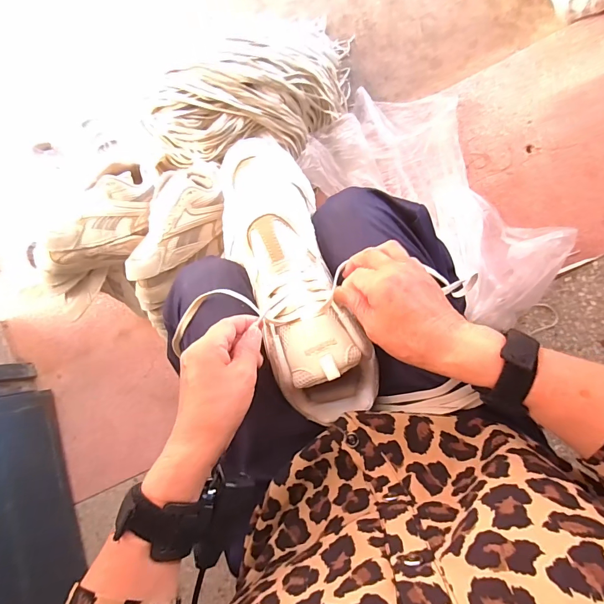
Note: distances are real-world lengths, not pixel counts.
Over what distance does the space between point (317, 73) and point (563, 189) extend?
0.60 metres

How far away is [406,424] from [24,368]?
920 millimetres

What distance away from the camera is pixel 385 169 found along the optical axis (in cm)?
85.7

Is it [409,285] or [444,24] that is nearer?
[409,285]

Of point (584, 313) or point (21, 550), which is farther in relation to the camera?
point (584, 313)

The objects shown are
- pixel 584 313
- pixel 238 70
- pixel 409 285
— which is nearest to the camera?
pixel 409 285

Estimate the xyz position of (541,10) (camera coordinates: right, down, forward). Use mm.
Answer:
(579, -703, 910)

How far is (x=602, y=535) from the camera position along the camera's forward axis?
18.2cm

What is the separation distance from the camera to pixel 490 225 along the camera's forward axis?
0.80m

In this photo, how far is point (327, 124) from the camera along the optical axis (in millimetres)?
800

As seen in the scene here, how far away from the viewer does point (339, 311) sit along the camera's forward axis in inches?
13.75

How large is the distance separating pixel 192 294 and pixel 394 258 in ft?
0.69

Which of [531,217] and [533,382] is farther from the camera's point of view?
[531,217]

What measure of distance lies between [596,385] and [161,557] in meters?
0.30

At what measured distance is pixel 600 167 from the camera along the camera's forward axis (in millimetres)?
842

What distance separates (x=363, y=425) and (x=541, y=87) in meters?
0.94

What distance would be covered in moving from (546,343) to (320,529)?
27.45 inches

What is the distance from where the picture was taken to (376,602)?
191 mm

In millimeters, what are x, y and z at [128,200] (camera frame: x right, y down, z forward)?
(-284, -167, 618)

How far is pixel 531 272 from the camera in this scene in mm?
744

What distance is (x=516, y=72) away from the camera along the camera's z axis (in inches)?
34.35

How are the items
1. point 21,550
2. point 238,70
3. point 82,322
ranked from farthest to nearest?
point 82,322 → point 21,550 → point 238,70

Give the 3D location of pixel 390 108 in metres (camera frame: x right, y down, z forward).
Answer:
(0.212, -0.465, 0.905)
